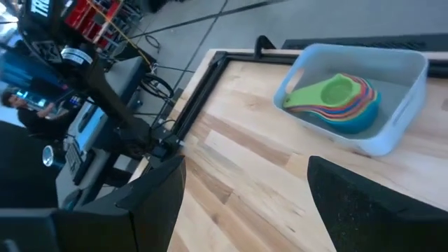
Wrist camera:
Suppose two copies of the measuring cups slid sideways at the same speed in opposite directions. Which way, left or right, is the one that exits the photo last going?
left
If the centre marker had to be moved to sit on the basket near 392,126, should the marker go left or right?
right
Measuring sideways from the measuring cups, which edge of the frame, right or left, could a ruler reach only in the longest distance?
left
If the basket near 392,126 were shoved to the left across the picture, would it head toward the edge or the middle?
the middle
